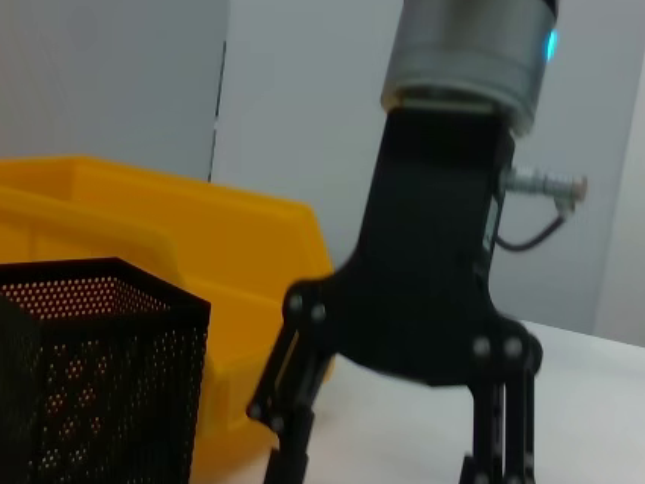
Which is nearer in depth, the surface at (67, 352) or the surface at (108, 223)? The surface at (67, 352).
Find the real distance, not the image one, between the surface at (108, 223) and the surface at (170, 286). 7.5 cm.
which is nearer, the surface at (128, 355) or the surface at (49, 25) The surface at (128, 355).
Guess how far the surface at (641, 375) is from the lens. 71.5 cm.
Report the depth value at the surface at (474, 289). 28.1 cm.
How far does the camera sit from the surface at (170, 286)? 36.7 cm.
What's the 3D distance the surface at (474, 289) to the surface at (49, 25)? 47.4 cm.
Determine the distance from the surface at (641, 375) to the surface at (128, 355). 49.8 cm.
